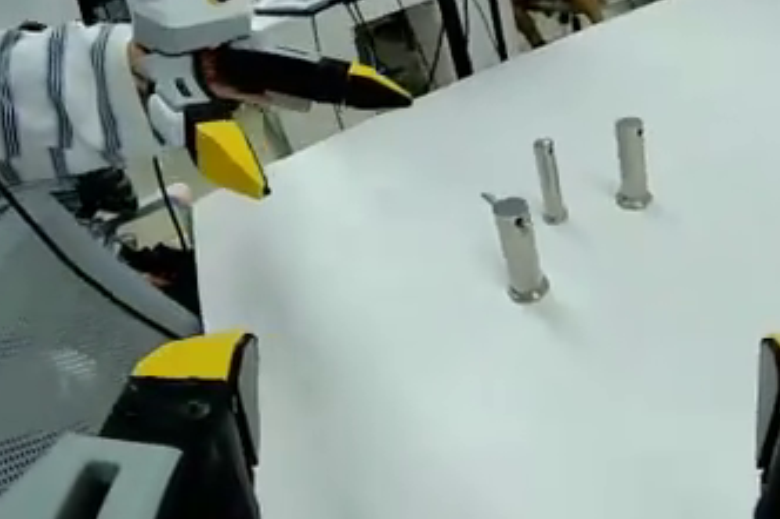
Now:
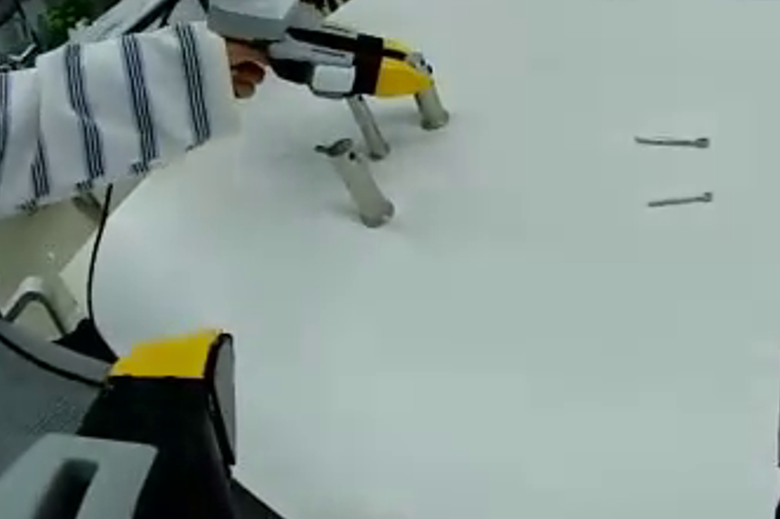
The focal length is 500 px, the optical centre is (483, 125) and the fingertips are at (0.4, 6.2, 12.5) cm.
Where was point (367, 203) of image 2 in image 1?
[520, 273]
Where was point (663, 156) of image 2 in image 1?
out of view
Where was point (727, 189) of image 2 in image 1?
out of view
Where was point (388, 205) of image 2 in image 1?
[544, 282]
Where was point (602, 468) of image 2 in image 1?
out of view
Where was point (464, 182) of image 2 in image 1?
[639, 280]
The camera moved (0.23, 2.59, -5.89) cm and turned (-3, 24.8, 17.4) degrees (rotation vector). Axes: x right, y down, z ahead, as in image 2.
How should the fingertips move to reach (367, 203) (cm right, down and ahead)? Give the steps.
Match in image 1: (520, 273)
Lens distortion: small
Without the rotation = (520, 273) rotated by (3, -24.8, -17.4) degrees = (342, 266)
Parallax in y = 266 - 203 = 63 px
Pixels from centre = 266 - 125 = 141 px
Depth = (focal length * move down - pixels from centre * move ahead) / parallax = (500 * 2.59 - 141 * (-5.89)) / 63 = (1295 - (-830.49)) / 63 = 2125.49 / 63 = 33.7 cm
Right of the camera ~ -8.0 cm
Down from the camera ~ 5.4 cm
Offset = (right, down, depth) - fingertips = (-8.0, 5.4, 33.7) - (0.4, 6.2, 12.5) = (-8.4, -0.8, 21.2) cm
Between the fingers? no
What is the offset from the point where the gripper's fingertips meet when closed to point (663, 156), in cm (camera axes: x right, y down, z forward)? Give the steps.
Match in image 1: out of view, so can't triangulate
Estimated depth ~ 32.2 cm
Right of the camera ~ 12.1 cm
Down from the camera ~ 2.1 cm
Offset = (right, down, depth) - fingertips = (12.1, 2.1, 32.2) - (0.4, 6.2, 12.5) = (11.7, -4.1, 19.7) cm
Between the fingers? no
